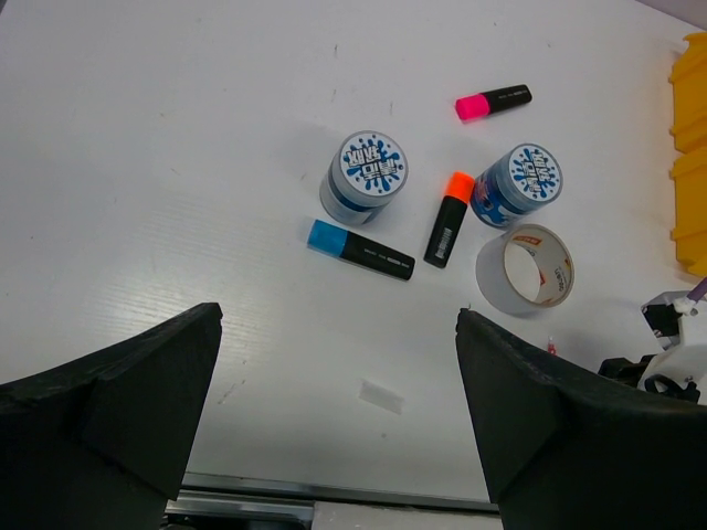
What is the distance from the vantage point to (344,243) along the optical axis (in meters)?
0.400

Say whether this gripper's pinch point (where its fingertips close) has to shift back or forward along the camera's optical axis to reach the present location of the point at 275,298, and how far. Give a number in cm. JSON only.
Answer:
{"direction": "forward", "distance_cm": 23.7}

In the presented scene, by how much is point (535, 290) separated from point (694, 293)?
15.9 cm

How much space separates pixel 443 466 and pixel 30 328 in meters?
0.362

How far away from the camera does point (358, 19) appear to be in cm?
48.7

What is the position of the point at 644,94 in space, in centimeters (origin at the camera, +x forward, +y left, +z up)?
(59.5, -40.4, 24.2)

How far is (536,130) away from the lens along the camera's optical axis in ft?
1.713

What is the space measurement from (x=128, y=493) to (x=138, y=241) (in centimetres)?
31.4

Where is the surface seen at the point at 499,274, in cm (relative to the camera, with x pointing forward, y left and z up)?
(41.3, -14.0, -0.5)

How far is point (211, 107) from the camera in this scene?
413 millimetres

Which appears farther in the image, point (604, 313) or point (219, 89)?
point (604, 313)

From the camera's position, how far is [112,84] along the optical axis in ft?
1.284

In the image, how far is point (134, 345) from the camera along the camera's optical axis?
10.3 cm

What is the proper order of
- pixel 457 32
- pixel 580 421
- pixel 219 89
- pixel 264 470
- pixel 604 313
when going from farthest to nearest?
pixel 457 32 > pixel 604 313 > pixel 219 89 > pixel 264 470 > pixel 580 421

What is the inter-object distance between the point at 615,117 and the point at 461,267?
1.087ft

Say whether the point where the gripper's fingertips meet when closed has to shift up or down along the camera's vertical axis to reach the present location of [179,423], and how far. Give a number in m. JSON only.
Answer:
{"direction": "down", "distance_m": 0.025}

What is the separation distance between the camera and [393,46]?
49.2 centimetres

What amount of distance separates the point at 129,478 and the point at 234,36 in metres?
0.452

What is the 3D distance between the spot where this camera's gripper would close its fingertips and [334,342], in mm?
248

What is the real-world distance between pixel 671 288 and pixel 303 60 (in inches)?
19.95

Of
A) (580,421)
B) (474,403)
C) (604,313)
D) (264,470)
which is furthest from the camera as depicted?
(604,313)

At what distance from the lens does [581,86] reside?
0.563 m

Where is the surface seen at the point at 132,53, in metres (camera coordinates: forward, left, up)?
(0.404, 0.208, 0.203)

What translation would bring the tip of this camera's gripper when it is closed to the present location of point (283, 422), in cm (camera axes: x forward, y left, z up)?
(21.5, 5.3, -11.3)

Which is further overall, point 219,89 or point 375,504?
point 219,89

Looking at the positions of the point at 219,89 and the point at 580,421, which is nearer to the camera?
the point at 580,421

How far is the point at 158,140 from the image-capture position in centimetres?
39.1
